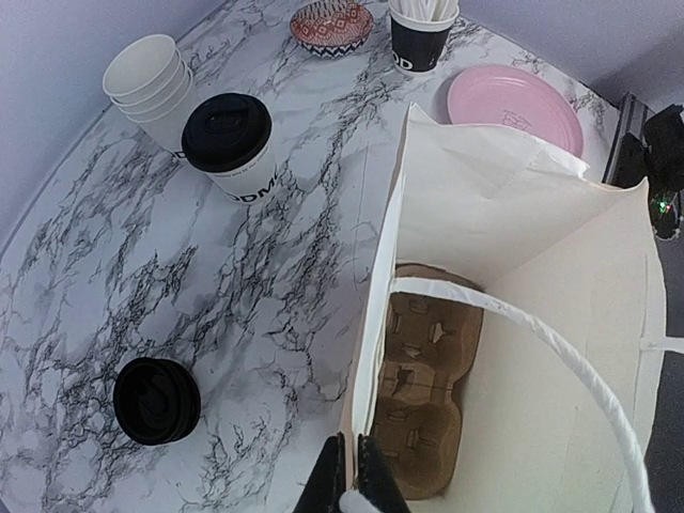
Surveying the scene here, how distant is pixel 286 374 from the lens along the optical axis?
0.357 m

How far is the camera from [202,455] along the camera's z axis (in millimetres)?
333

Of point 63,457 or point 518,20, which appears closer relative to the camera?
point 63,457

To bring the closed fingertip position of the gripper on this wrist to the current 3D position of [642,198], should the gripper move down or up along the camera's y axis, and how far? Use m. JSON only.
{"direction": "up", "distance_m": 0.083}

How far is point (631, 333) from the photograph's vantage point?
117 millimetres

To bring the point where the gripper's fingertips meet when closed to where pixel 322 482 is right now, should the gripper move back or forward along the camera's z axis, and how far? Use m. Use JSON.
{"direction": "back", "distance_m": 0.024}

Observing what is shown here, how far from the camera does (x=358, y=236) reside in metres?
0.395

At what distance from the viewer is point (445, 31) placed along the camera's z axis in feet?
1.225

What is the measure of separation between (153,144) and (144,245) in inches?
6.01

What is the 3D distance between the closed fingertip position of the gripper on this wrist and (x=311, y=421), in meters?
0.275

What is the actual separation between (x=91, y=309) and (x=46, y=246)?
14.9 centimetres

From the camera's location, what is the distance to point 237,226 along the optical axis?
0.402 meters

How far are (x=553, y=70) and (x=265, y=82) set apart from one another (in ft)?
1.504

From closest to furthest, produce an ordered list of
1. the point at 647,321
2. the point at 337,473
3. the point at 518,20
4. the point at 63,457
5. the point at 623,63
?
the point at 337,473, the point at 647,321, the point at 63,457, the point at 623,63, the point at 518,20

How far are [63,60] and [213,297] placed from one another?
439 millimetres

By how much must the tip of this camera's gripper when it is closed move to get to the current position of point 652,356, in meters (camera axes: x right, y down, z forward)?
(0.118, -0.017, 0.011)

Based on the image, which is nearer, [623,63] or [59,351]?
[59,351]

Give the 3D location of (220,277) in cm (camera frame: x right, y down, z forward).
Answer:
(-14.3, 1.5, 38.6)

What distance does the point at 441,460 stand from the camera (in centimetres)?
26.6

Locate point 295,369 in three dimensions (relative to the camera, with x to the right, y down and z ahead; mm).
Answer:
(-55, 108, 359)

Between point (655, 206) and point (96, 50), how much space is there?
0.873m

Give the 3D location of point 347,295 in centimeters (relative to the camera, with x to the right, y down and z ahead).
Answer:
(-0.1, 3.3, 37.8)

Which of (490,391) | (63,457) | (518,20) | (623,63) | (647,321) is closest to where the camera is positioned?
(647,321)

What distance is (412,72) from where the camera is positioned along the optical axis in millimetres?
449

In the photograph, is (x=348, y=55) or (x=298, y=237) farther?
(x=348, y=55)

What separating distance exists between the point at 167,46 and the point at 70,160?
1.009ft

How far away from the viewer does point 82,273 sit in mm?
392
